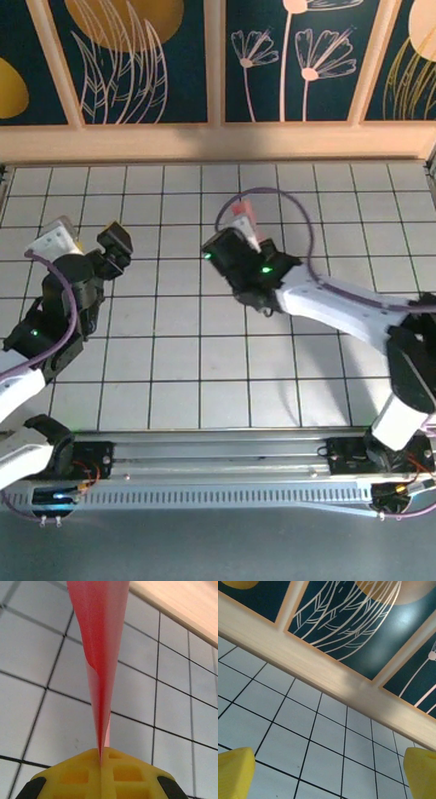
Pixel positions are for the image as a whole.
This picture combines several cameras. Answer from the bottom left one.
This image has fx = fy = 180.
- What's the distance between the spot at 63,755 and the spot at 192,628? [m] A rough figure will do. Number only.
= 0.49
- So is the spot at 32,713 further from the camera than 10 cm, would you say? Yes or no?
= Yes
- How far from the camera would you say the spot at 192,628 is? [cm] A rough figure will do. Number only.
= 52
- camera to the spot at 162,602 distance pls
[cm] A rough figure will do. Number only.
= 47
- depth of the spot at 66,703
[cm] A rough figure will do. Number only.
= 26
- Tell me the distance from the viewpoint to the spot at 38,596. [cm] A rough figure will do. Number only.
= 29
